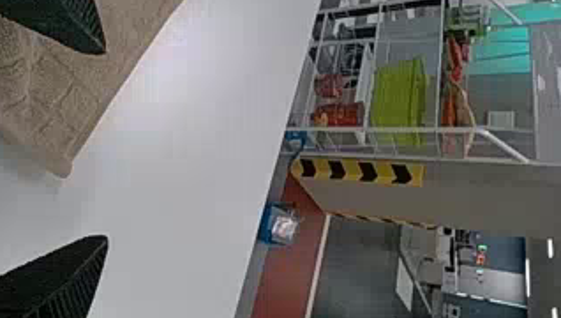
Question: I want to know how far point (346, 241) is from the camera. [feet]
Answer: 12.5 ft

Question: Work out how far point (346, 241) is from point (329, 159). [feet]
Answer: 5.4 ft

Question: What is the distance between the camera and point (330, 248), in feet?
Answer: 11.2 ft

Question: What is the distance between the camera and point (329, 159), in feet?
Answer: 7.9 ft

